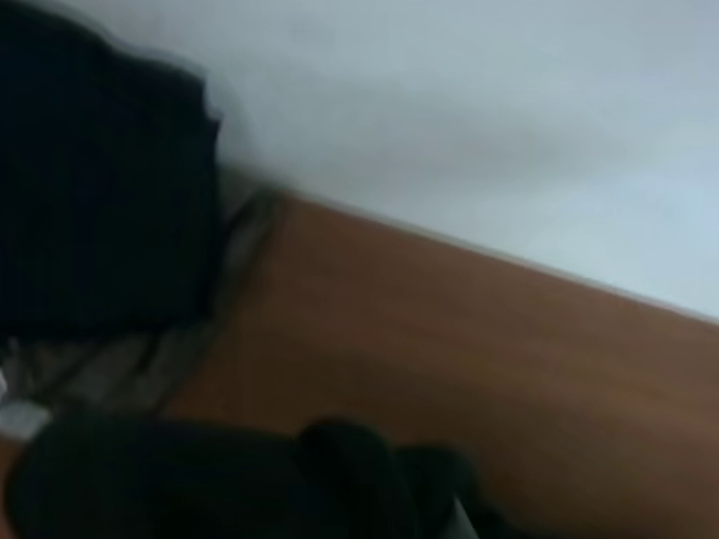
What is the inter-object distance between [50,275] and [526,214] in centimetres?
38.6

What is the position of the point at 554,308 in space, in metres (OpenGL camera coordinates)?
(0.194, -0.038, -0.579)

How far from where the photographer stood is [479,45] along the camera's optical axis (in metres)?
0.424

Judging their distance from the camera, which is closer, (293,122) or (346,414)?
(346,414)

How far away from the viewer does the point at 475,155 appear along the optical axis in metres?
0.503

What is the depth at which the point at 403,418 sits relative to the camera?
18.70 inches

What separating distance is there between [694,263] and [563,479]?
25.5cm

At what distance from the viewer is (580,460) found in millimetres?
491

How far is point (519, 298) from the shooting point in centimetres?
57.4

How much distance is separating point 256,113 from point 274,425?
255 millimetres

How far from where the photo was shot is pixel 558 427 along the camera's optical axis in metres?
0.503

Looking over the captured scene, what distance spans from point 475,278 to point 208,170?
10.39 inches

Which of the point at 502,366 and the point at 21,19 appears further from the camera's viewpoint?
the point at 502,366

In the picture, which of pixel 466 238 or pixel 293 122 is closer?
pixel 293 122

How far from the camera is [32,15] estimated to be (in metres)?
0.448

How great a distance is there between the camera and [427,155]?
1.679 feet

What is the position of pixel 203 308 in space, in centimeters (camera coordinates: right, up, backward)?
(-11.1, -2.8, -43.7)
